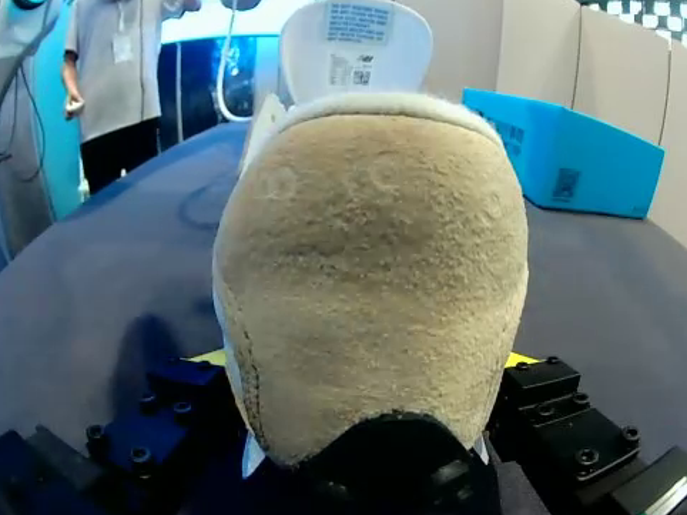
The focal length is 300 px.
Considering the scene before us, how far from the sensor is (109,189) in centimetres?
34.8

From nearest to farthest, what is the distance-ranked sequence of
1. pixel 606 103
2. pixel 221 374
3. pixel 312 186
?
pixel 312 186, pixel 221 374, pixel 606 103

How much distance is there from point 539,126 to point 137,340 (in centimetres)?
48.2

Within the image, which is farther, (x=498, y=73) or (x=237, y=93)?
(x=237, y=93)

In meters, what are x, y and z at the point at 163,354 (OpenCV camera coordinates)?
(-0.100, 0.055, 0.139)

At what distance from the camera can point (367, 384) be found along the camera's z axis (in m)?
0.06

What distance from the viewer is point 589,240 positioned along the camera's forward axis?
0.27 metres

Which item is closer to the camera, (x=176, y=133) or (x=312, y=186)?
(x=312, y=186)

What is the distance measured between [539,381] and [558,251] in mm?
237

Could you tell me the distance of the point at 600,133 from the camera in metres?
0.27

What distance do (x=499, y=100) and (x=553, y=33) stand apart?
1.83 metres

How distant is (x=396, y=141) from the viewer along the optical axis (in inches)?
2.04

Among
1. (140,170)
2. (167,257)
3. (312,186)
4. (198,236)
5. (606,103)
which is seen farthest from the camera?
(606,103)

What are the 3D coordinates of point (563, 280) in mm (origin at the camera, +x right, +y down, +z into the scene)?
(185, 23, 204)

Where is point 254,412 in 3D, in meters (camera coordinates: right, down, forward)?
(-0.023, 0.040, 0.067)

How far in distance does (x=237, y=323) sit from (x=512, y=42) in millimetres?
2027

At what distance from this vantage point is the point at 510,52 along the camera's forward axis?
1.28 meters

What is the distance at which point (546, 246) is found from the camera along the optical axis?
253mm

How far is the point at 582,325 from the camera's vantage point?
15.9 cm

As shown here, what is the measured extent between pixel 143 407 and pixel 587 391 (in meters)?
0.20

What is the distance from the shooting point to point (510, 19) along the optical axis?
115.3 cm

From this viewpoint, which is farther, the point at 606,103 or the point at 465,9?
the point at 606,103

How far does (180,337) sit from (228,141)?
21.15 inches
